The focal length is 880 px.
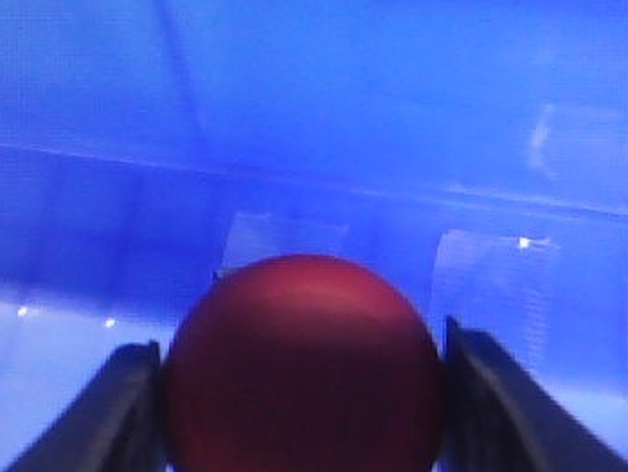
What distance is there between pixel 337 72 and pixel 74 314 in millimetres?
99

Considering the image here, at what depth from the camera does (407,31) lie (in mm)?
166

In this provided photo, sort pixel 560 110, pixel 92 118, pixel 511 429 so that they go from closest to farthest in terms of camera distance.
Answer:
pixel 511 429
pixel 560 110
pixel 92 118

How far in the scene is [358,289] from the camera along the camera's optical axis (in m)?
0.123

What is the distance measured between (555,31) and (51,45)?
0.106 metres

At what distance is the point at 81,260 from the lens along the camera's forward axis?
0.237 metres

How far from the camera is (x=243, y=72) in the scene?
19.1 cm

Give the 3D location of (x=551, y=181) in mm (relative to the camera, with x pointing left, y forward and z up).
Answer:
(-59, 222, 14)

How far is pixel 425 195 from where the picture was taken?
240 millimetres

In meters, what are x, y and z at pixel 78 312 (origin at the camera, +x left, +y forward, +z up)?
(0.062, 0.233, -0.020)

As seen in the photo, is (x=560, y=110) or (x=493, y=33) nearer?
(x=493, y=33)

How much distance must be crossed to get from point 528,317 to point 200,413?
13.8 cm

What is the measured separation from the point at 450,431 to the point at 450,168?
12.0 cm

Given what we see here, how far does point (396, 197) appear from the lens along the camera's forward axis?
24.1cm

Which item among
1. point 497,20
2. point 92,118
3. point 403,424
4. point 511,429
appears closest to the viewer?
point 511,429

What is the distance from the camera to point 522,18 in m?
0.158

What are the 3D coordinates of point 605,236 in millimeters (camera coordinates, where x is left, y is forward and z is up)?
(-77, 239, 0)

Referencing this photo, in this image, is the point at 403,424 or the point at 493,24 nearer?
the point at 403,424

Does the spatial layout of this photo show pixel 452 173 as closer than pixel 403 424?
No

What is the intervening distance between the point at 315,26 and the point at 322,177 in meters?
0.074

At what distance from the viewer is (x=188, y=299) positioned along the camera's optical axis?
0.768 ft

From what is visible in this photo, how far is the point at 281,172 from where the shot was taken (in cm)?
24.0

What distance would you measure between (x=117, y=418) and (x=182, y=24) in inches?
4.01
